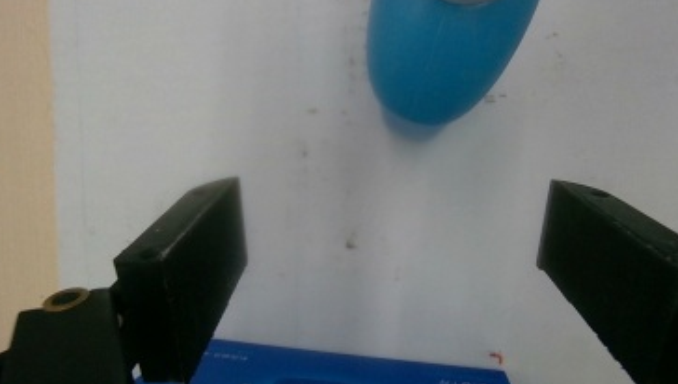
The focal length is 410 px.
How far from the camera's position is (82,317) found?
6.3 cm

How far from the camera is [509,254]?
28.5 cm

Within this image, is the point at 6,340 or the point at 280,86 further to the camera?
the point at 6,340

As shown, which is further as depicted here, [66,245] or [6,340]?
[6,340]

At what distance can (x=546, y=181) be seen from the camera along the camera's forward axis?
277mm

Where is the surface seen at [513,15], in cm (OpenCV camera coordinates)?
(7.1, -7.2, 16.2)

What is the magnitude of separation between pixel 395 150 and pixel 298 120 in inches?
2.94

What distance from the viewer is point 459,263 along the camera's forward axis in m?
0.291

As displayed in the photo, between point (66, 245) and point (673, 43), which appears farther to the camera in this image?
point (66, 245)

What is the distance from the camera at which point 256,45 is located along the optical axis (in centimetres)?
30.1

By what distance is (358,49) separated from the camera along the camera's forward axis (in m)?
0.289

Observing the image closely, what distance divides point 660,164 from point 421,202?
0.162 m

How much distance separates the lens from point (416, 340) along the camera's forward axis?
30.0 centimetres

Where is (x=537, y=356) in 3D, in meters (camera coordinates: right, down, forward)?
(0.144, 0.120, 0.288)

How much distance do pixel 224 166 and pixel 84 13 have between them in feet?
0.539

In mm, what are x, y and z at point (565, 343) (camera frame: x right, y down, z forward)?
(163, 109, 284)

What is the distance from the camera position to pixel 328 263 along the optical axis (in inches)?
12.04

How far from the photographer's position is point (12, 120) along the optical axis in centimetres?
35.8

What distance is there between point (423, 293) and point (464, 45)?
18.8cm

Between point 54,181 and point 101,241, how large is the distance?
0.063 meters

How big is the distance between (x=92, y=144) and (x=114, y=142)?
2.0cm

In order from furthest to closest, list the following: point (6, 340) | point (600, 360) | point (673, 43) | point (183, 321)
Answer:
point (6, 340), point (600, 360), point (673, 43), point (183, 321)

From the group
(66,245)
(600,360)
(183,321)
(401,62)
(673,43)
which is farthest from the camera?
(66,245)
